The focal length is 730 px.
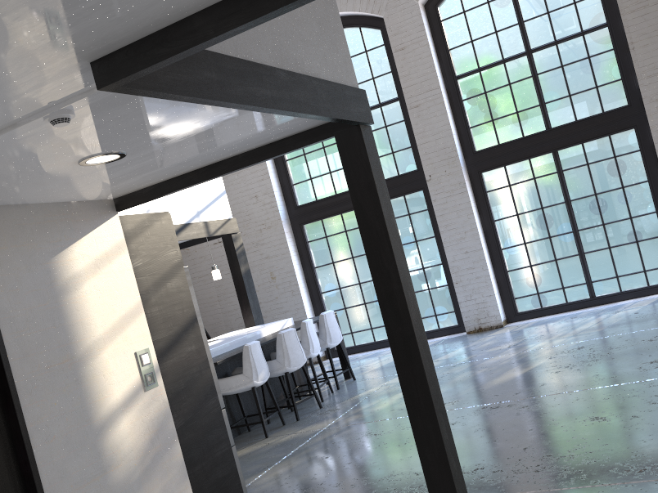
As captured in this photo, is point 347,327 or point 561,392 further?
point 347,327

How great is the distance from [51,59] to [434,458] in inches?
109

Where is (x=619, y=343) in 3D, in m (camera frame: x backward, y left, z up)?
(-7.11, -2.89, -0.97)

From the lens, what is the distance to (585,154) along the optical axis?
31.9 ft

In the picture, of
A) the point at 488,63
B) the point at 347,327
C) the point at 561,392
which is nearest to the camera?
the point at 561,392

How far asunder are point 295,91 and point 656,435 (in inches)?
120

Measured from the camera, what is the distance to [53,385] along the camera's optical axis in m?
4.00

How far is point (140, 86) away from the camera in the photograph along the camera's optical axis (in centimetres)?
227

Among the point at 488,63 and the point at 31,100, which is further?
the point at 488,63

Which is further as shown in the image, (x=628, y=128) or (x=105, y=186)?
(x=628, y=128)

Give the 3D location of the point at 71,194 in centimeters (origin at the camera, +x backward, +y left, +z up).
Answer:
(-423, 148, 30)

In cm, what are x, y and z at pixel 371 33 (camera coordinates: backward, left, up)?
(-1091, -65, 318)

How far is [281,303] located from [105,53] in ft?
31.7

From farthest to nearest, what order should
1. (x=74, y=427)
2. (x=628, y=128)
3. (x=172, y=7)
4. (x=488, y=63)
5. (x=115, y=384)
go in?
(x=488, y=63) > (x=628, y=128) > (x=115, y=384) > (x=74, y=427) > (x=172, y=7)

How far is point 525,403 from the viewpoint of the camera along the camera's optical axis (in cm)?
586

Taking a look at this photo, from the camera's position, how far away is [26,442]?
12.3ft

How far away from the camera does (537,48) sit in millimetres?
9867

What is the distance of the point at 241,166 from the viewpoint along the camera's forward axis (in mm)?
4319

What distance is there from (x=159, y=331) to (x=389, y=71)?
7.00 meters

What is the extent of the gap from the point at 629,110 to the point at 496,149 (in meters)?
1.81

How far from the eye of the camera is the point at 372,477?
5.02 metres

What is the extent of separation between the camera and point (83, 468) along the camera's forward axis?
4.03 meters

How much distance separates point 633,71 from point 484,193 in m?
2.50
